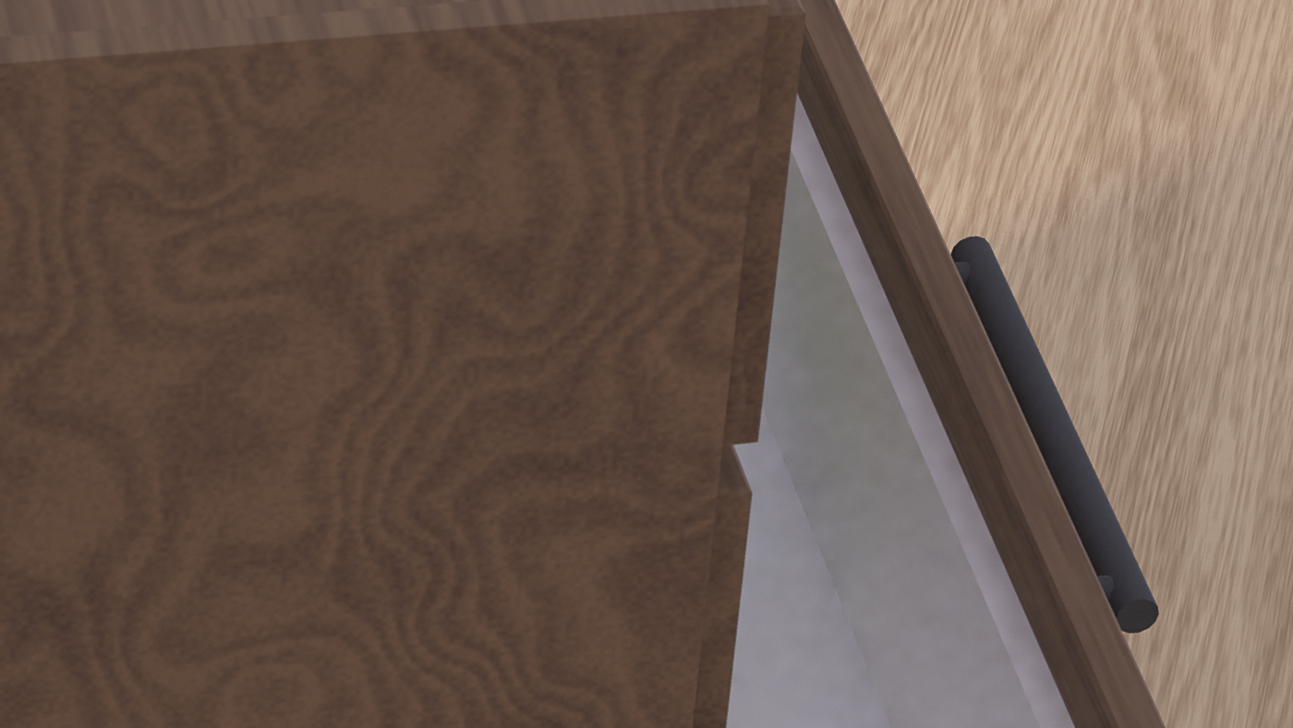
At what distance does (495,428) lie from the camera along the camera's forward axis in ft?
3.852

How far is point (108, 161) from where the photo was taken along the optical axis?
1111 millimetres

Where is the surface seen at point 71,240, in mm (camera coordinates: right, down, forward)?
(-107, -23, 1121)

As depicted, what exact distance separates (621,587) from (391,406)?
7.2cm

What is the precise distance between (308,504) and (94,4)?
0.120m

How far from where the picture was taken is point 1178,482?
198.5cm

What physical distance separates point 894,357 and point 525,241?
346 mm

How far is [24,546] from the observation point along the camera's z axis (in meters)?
1.164

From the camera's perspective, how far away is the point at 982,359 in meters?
1.450

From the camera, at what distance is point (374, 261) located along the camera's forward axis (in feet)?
3.744

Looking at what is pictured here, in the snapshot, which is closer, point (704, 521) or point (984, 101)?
point (704, 521)

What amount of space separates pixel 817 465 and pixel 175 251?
443 millimetres

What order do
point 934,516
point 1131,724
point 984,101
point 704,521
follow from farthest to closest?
1. point 984,101
2. point 934,516
3. point 1131,724
4. point 704,521

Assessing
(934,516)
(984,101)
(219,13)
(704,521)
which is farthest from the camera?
(984,101)

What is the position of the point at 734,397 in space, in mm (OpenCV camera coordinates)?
(18, 7, 1201)

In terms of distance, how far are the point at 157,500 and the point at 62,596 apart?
0.029m

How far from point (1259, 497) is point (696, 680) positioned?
0.777 metres

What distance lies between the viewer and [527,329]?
1161 mm

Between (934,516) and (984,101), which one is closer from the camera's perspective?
(934,516)

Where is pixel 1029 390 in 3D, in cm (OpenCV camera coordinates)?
(9.7, 0.7, 152.2)

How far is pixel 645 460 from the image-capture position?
1.189 metres

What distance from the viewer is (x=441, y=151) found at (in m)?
1.129
